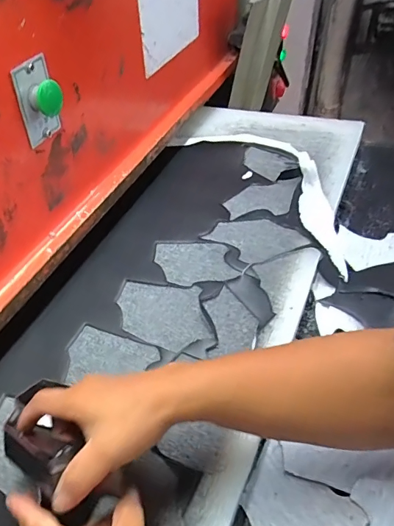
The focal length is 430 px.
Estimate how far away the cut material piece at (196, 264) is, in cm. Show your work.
Endpoints: (163, 273), (237, 270)
Physical size ≈ 11.0 cm
Size in pixels = √((237 - 163)² + (273 - 270)²) = 74 px
Distance from the camera = focal length × physical size / size in pixels = 430 × 11.0 / 74 = 63.9 cm
